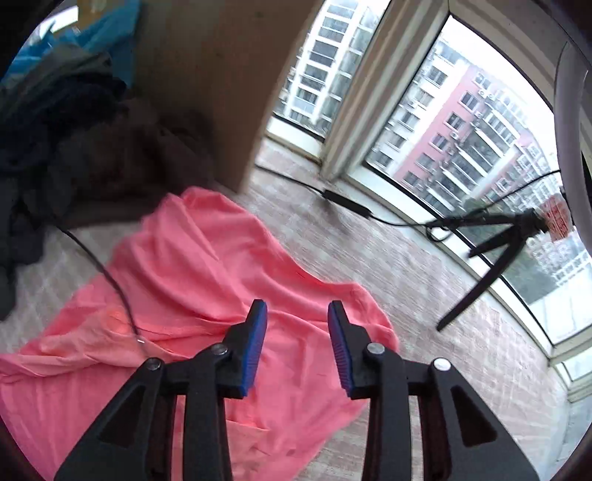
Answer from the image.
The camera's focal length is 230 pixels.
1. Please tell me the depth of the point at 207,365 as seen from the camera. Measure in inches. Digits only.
2.5
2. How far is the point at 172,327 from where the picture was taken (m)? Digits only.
0.153
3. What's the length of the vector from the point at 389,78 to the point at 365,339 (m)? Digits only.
0.286
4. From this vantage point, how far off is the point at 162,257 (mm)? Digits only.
169
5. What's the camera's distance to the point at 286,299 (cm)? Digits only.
19.8
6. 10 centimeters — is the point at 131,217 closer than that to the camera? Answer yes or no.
no
